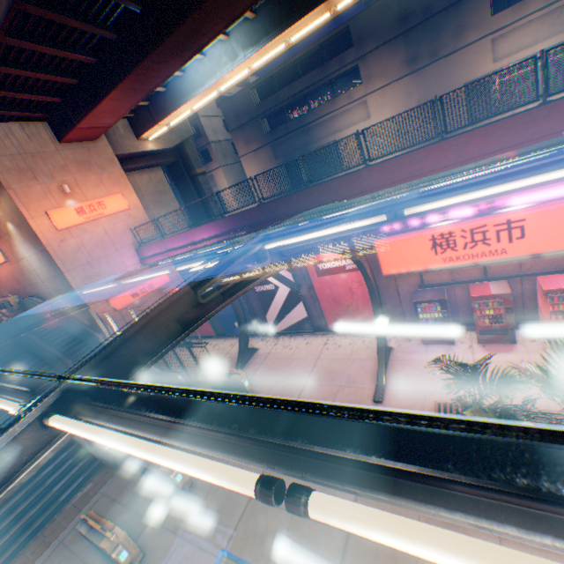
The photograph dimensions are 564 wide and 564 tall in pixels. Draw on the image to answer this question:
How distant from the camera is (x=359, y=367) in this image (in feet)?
37.7

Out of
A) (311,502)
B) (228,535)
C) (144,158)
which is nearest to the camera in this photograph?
(311,502)

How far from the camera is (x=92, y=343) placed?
16484 millimetres

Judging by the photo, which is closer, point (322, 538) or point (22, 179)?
point (322, 538)

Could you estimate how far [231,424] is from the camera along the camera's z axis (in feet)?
4.39

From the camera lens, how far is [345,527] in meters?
0.91

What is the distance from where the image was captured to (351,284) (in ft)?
41.2

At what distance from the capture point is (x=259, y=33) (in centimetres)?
1378

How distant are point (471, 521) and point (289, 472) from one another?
687 mm

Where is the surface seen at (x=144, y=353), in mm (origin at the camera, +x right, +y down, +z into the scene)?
(-1485, 778, 3057)

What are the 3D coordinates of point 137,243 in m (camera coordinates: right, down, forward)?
(-9.57, -2.53, 18.61)

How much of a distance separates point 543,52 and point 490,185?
771 cm

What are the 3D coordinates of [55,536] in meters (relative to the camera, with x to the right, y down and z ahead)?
(-7.62, 8.57, 9.51)

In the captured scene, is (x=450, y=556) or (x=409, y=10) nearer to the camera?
(x=450, y=556)

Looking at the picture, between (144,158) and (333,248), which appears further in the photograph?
(144,158)

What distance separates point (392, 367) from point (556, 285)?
569cm

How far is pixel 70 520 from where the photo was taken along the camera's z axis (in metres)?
9.88

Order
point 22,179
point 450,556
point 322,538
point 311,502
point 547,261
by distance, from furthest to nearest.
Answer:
point 22,179 → point 547,261 → point 322,538 → point 311,502 → point 450,556

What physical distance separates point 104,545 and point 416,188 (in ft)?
38.0

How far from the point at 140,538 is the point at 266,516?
13.3ft

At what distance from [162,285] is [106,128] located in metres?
11.3

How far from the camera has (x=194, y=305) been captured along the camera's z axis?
3.69 m

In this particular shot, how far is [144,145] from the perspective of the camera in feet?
67.3
